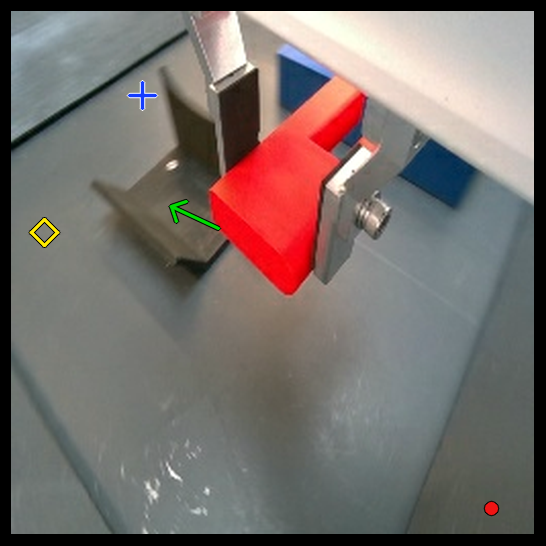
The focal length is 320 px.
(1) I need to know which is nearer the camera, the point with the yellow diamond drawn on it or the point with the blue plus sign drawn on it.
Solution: Going with the point with the yellow diamond drawn on it.
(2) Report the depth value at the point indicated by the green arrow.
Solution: Depth: 317 mm.
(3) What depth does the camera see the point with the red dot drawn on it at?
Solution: Somewhere near 162 mm.
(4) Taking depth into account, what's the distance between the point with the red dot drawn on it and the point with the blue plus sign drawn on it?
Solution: 473 mm or so.
